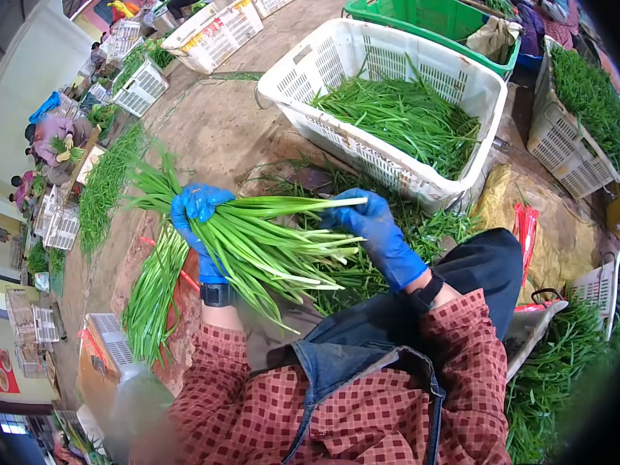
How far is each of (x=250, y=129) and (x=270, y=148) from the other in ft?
0.68

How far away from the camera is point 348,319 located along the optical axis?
39.5 cm

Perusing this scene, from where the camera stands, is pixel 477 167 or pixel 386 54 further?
pixel 386 54

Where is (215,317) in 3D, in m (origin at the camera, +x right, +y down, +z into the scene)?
(-0.137, 0.127, 0.315)

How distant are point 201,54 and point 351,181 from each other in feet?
4.29

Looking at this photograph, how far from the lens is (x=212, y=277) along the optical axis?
12.52 inches

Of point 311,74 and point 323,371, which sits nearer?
point 323,371

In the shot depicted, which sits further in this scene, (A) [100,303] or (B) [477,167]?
(A) [100,303]

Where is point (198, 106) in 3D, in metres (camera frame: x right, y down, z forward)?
(-0.673, -0.777, 1.195)

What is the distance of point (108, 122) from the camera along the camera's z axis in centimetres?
166.4

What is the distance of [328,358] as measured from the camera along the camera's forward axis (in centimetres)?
27.2

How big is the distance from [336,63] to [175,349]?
115.5cm

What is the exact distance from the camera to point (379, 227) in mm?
281

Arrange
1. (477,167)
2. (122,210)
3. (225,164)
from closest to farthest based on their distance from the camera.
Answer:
(477,167)
(225,164)
(122,210)

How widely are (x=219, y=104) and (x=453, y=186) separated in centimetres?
125.2

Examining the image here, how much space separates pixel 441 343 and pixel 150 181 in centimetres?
48.8

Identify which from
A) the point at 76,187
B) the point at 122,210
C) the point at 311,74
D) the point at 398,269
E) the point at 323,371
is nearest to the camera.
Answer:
the point at 323,371

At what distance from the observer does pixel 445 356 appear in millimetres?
256

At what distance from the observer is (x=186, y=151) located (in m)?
1.12

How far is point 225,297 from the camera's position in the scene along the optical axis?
32.5cm

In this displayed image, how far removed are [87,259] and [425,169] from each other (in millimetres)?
2152

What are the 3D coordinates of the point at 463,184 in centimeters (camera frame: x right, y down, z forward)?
(31.8, -9.2, 40.6)

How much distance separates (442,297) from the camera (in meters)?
0.28
